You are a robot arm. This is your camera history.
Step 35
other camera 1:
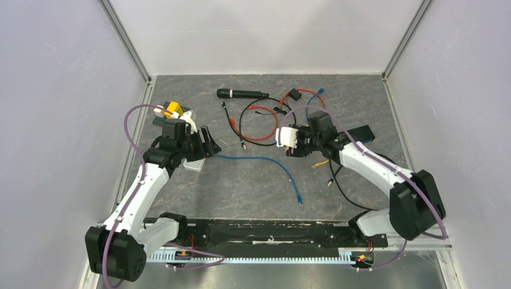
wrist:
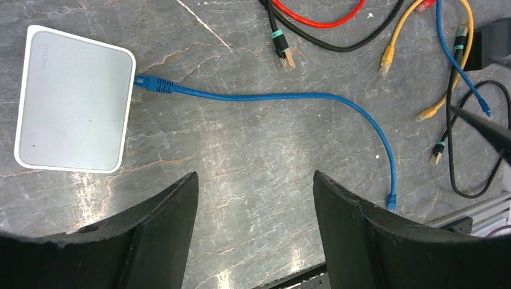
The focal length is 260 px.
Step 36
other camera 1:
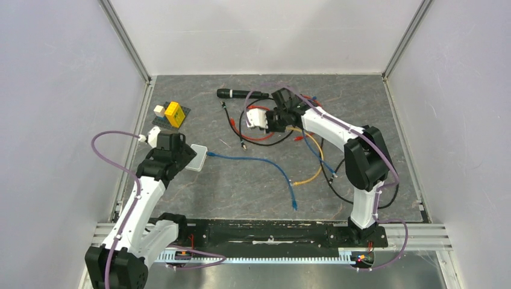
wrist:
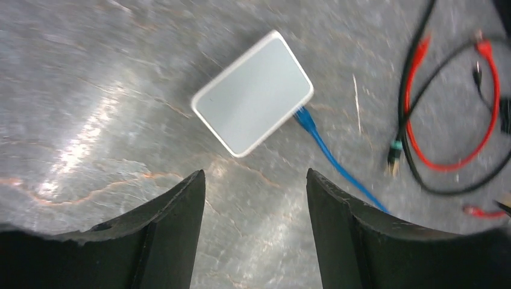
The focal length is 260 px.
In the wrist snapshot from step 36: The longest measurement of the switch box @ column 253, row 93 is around 10.3 cm.
